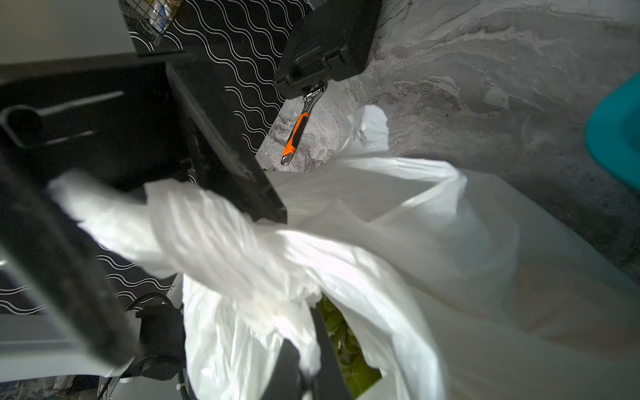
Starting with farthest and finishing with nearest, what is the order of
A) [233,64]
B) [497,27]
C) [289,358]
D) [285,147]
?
[233,64]
[285,147]
[497,27]
[289,358]

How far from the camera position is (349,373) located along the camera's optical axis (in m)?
0.126

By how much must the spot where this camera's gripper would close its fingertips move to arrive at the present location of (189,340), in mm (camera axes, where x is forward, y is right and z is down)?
(49, -79, 36)

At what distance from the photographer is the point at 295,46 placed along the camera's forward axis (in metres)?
0.532

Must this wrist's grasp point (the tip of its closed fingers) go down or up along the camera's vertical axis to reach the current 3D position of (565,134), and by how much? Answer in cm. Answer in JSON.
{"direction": "up", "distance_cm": 10.6}

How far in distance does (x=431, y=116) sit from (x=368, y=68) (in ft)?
0.600

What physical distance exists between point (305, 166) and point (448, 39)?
297 mm

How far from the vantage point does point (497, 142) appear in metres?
0.250

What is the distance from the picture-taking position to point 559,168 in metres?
0.210

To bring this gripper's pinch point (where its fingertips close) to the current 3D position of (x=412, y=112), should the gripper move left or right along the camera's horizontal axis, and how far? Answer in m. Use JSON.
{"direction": "right", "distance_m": 0.151}

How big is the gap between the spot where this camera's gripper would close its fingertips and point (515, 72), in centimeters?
34.9

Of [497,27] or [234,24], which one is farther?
[234,24]

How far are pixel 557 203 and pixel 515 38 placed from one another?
205 mm

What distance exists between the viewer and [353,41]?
40.6 cm

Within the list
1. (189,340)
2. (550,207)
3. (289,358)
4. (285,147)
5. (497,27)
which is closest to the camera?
(289,358)

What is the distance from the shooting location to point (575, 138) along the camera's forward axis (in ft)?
0.691

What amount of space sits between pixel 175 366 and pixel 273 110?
0.585 meters

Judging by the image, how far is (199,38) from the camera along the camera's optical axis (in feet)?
1.663

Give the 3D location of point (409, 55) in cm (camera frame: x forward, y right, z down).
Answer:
(37.7, 16.6, -22.2)

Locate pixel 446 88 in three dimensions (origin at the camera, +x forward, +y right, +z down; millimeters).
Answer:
(312, 189, -141)

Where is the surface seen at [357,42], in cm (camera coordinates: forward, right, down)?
(41.4, 8.5, -26.5)

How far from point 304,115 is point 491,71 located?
32.6cm

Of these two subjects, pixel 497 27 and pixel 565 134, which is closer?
pixel 565 134

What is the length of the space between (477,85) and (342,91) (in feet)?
0.782

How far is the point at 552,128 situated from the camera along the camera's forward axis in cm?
22.4

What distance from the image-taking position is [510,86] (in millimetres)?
262
